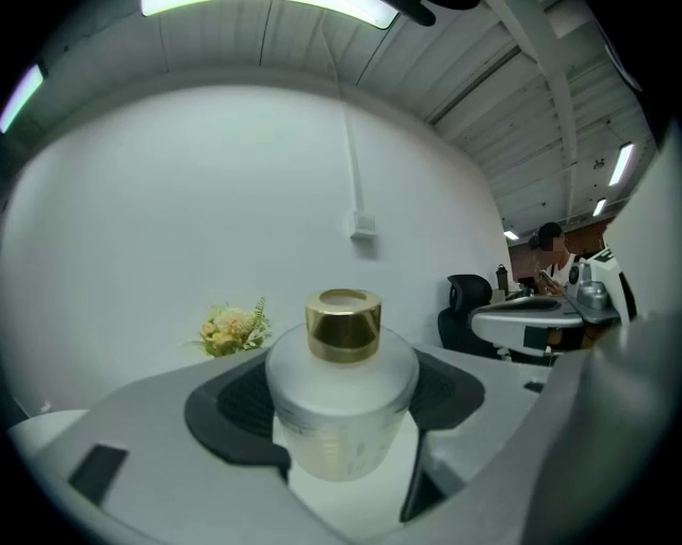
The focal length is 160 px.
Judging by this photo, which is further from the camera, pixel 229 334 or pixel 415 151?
pixel 415 151

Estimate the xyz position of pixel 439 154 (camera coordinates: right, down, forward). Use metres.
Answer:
(0.824, -0.953, 1.031)

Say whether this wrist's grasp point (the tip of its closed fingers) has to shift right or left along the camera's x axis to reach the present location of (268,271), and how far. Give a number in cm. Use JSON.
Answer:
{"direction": "left", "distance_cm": 21.0}

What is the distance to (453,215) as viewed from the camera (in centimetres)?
88.0

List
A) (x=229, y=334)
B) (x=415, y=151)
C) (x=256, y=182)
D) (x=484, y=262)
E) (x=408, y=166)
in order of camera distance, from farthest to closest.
(x=484, y=262), (x=415, y=151), (x=408, y=166), (x=256, y=182), (x=229, y=334)

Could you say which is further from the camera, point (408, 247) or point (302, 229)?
point (408, 247)

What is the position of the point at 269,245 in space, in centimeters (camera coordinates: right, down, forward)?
(-20.6, -7.2, 44.3)

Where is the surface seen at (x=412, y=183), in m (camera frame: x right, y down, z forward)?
(0.395, -0.467, 0.762)

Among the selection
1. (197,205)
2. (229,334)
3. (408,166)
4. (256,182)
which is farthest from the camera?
(408,166)

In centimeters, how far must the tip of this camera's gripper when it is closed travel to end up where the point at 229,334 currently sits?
23.3

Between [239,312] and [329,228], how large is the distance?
376 millimetres

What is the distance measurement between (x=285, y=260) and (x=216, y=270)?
7.67 inches

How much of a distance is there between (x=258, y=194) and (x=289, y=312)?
381mm

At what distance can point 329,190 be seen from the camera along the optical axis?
0.553 metres

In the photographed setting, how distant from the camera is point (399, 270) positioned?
0.609m

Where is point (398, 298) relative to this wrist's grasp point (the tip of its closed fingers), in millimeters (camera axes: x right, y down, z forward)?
(214, 56, 475)

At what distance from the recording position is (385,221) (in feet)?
2.056

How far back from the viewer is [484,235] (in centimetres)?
107.0

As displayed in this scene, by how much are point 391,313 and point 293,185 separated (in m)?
0.573

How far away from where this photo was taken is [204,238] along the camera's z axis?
373 mm

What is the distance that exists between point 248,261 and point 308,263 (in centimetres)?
17.3

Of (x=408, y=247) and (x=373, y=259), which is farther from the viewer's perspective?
(x=408, y=247)

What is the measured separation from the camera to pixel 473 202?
3.639ft

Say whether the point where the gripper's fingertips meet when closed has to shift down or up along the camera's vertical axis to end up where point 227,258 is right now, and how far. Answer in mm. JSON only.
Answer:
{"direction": "up", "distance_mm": 86}

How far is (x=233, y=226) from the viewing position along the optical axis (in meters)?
0.411

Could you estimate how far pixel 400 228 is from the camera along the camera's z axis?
654 millimetres

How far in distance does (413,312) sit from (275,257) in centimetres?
55.5
